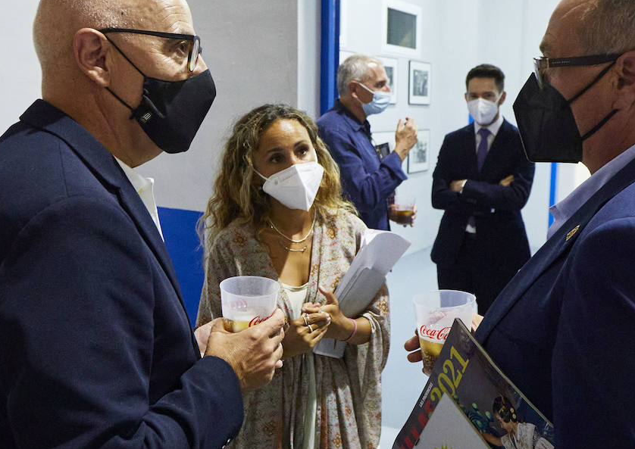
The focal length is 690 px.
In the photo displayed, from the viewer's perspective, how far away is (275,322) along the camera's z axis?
1.42m

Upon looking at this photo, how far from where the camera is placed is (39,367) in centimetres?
96

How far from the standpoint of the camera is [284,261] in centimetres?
216

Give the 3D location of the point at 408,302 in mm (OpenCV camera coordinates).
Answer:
(836, 720, 6330)

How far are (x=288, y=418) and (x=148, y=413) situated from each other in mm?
1010

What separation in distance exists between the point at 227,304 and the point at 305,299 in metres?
0.58

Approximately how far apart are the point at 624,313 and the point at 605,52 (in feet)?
1.47

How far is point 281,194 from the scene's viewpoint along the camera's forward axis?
2182 mm

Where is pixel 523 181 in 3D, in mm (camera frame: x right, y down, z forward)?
(1215, -255, 4012)

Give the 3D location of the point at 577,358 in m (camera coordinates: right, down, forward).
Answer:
(0.30, 0.15, 0.77)

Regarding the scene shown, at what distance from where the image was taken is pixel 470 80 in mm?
4231

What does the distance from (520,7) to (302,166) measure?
6.29 m

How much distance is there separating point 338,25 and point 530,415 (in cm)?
296

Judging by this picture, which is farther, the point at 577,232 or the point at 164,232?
the point at 164,232

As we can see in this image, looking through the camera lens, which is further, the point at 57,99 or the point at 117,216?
the point at 57,99

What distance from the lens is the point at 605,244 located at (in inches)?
30.2

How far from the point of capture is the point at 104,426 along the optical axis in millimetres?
978

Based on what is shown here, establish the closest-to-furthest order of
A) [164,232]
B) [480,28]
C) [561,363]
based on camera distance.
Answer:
[561,363]
[164,232]
[480,28]

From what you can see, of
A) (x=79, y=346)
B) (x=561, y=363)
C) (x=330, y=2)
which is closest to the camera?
(x=561, y=363)

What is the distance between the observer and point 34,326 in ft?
3.17

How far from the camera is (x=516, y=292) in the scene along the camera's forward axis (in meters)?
0.97

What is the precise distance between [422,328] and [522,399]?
0.56 m

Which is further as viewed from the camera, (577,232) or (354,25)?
(354,25)
